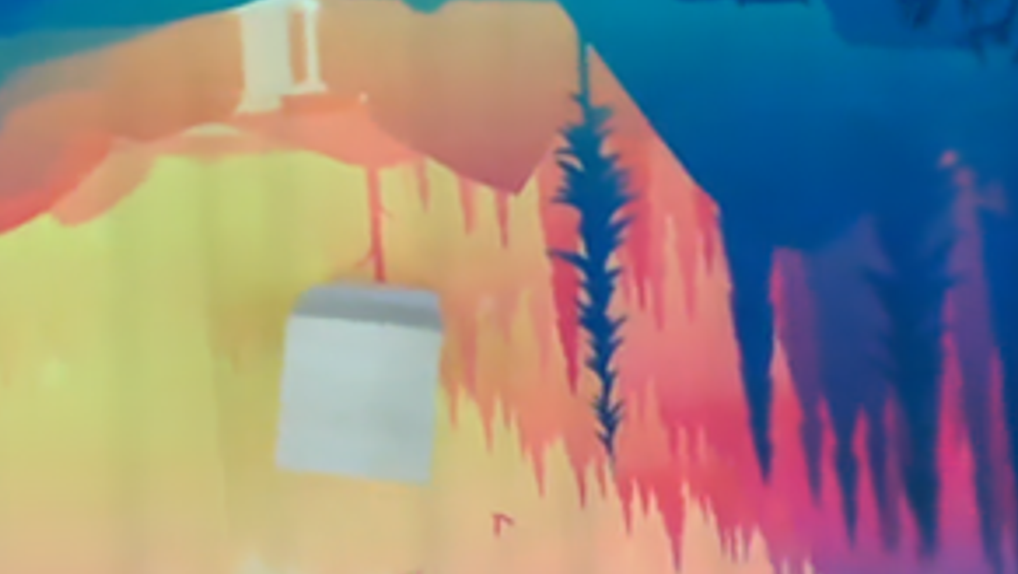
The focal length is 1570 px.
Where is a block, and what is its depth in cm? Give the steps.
Location: (358, 407)
Edges: (286, 372), (439, 389)
Size in the image = √((439 − 286)² + (389 − 372)²) = 154 px
True size ≈ 3.0 cm
Depth = focal length × true size ÷ size in the image = 1570 × 3.0 ÷ 154 = 30.6 cm
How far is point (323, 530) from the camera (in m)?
0.427
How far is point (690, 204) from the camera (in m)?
0.423
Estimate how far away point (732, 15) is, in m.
0.419
